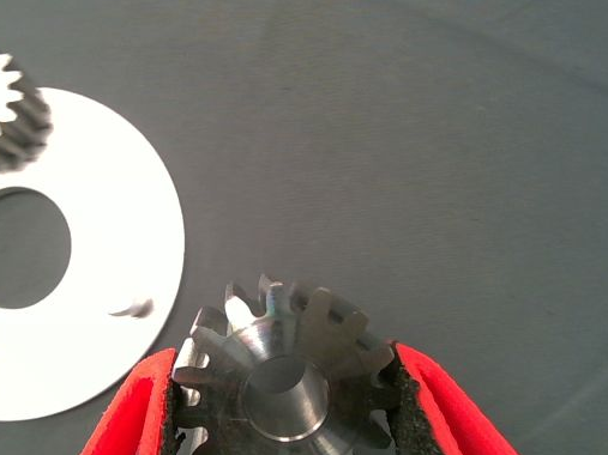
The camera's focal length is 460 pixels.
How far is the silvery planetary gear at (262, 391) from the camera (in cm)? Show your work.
True size: about 3.8 cm
Edges: (173, 373), (371, 413)
Size in the image = sqrt((371 - 173)^2 + (413 - 373)^2) = 202 px
Distance = focal length * true size / size in the image = 460 * 3.8 / 202 = 8.7 cm
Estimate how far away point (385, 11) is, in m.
0.20
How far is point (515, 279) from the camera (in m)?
0.18
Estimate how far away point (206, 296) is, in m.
0.19
